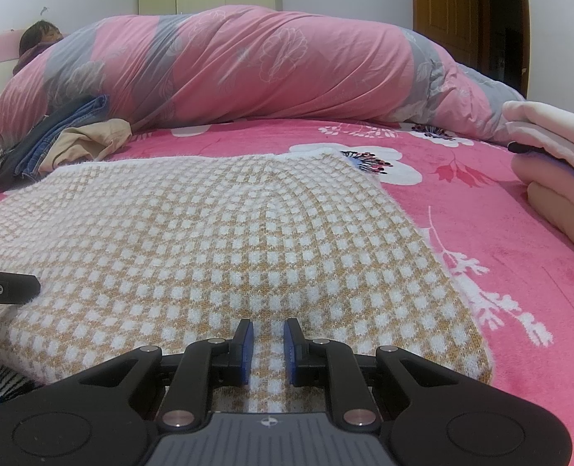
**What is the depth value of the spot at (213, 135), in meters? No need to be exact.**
Maybe 0.62 meters.

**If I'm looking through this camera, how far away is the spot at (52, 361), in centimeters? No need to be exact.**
The camera is 12 centimeters from the spot at (52, 361).

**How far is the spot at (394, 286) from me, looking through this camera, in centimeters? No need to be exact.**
Its depth is about 15 centimeters.

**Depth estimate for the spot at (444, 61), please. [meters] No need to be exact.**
Close to 0.71 meters.

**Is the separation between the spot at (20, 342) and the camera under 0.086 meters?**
no

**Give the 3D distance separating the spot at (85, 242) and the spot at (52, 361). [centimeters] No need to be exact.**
My estimate is 9 centimeters.

